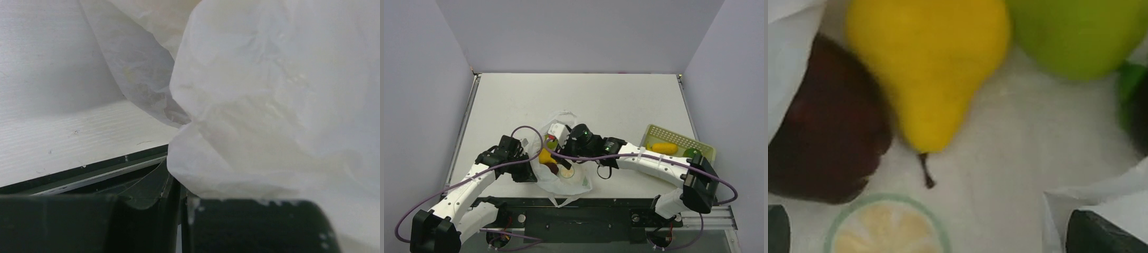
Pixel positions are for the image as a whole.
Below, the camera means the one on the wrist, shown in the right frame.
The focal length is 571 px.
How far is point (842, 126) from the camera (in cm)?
25.0
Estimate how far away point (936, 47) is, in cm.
25.4
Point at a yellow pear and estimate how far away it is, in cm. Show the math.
Pixel: (929, 42)
Edges: (851, 1), (980, 86)
Apparent size = √((980 − 851)² + (86 − 1)²) = 154 px
Actual size ≈ 7.3 cm
Depth = focal length × actual size ÷ apparent size = 571 × 7.3 ÷ 154 = 27.1 cm
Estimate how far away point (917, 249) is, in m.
0.299
